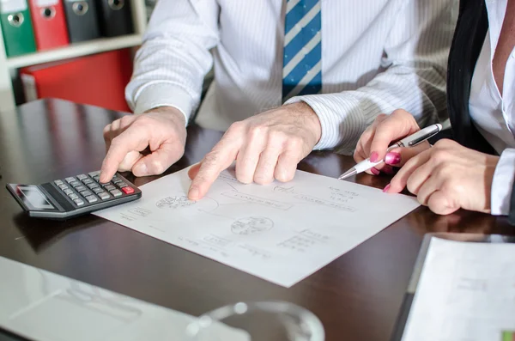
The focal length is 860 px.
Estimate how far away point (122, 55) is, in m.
2.12
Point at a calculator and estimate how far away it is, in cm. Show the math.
Position in the image: (74, 195)
Endpoints: (17, 200), (139, 190)
Apparent size = √((139 − 17)² + (200 − 190)²) = 122 px
Real size ≈ 13.4 cm
Distance = focal length × real size ÷ apparent size = 860 × 13.4 ÷ 122 = 94.5 cm
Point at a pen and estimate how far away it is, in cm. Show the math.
Position in the image: (396, 144)
Endpoints: (338, 179), (441, 124)
Apparent size = √((441 − 338)² + (179 − 124)²) = 117 px
Real size ≈ 13.5 cm
Distance = focal length × real size ÷ apparent size = 860 × 13.5 ÷ 117 = 99.2 cm
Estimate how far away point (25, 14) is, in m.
1.84
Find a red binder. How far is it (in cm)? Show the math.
Position in the image: (82, 80)
Endpoints: (22, 82), (130, 77)
Apparent size = √((130 − 22)² + (82 − 77)²) = 108 px
Real size ≈ 25.1 cm
Distance = focal length × real size ÷ apparent size = 860 × 25.1 ÷ 108 = 199.9 cm
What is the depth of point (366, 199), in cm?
92.7
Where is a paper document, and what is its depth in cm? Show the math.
Position in the image: (263, 221)
Endpoints: (95, 213), (415, 208)
Apparent size = √((415 − 95)² + (213 − 208)²) = 320 px
Real size ≈ 33.0 cm
Distance = focal length × real size ÷ apparent size = 860 × 33.0 ÷ 320 = 88.7 cm
